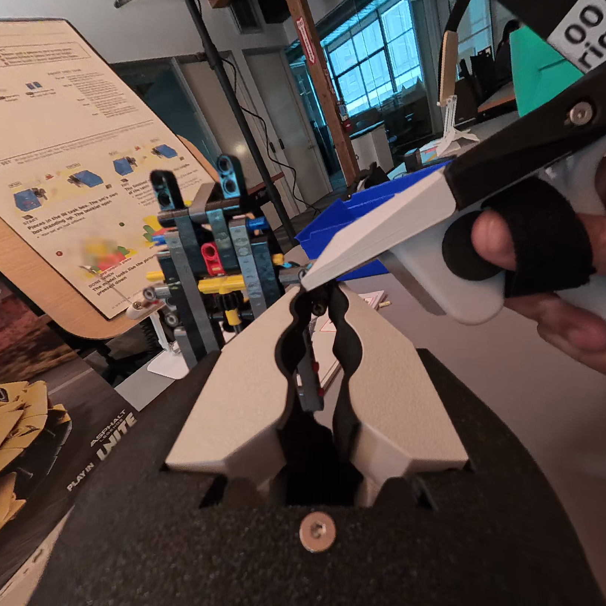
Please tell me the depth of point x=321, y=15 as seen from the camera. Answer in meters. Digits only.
4.896
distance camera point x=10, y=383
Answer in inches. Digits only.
12.3
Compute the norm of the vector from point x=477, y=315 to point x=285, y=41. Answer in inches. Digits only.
268.4
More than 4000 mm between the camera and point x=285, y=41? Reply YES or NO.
YES.
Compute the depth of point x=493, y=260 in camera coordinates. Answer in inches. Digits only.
4.1
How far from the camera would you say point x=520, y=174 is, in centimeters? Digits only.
9.2
